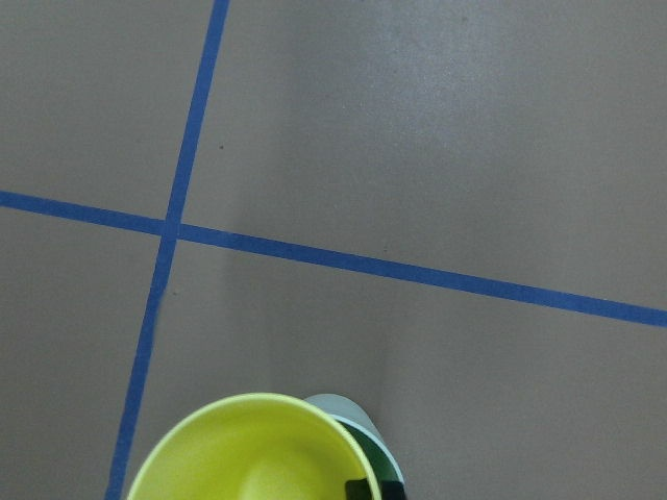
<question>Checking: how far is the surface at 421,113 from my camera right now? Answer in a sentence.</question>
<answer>The surface at 421,113 appears at a camera distance of 12.0 inches.</answer>
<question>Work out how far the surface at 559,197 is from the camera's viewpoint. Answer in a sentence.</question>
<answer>The camera sees the surface at 559,197 at a depth of 11.8 inches.</answer>
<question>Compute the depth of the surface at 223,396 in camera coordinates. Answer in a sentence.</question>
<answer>Seen from the camera, the surface at 223,396 lies at a depth of 11.6 inches.</answer>
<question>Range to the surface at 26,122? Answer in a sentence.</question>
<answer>The z-distance from the camera to the surface at 26,122 is 12.3 inches.</answer>
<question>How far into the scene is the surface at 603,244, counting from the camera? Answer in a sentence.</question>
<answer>Measured from the camera, the surface at 603,244 is 11.7 inches away.</answer>
